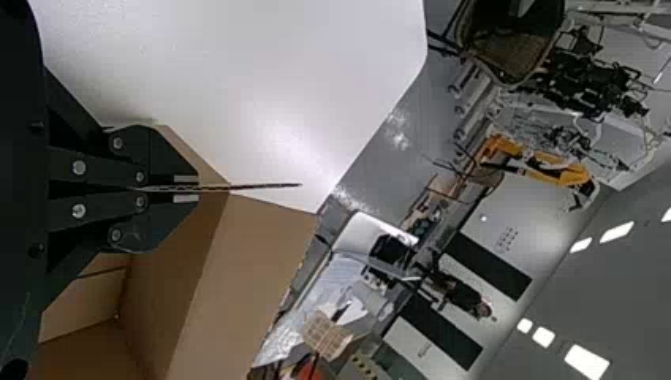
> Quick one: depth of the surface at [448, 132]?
397.5 centimeters
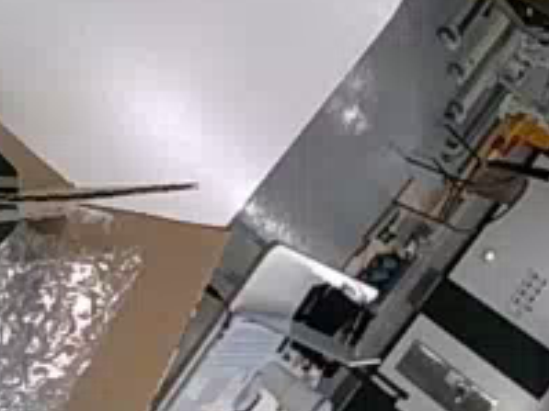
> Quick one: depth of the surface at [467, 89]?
422.3 centimeters
